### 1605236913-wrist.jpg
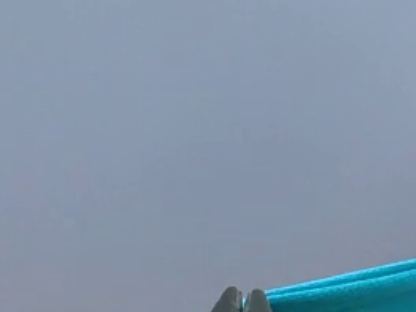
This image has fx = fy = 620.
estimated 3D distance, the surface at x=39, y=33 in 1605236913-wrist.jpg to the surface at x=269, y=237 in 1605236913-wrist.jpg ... 38 cm
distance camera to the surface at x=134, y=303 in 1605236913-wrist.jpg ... 77 cm
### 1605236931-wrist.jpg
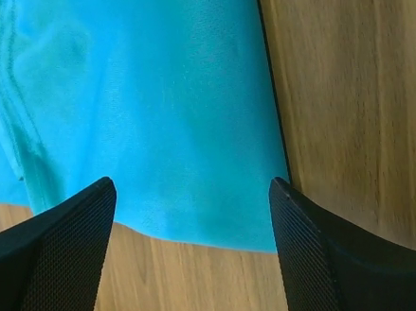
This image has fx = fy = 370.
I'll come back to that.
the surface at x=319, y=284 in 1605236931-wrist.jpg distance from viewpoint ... 9 cm
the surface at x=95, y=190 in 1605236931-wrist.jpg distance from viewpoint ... 13 cm
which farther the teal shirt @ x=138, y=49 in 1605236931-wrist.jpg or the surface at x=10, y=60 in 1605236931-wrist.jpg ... The surface at x=10, y=60 in 1605236931-wrist.jpg
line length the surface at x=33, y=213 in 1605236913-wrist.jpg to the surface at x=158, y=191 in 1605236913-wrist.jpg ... 15 cm
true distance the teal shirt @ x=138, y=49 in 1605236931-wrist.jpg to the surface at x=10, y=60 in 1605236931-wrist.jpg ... 11 cm
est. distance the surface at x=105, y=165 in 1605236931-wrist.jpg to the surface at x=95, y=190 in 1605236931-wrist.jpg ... 10 cm
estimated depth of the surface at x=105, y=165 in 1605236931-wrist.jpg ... 22 cm
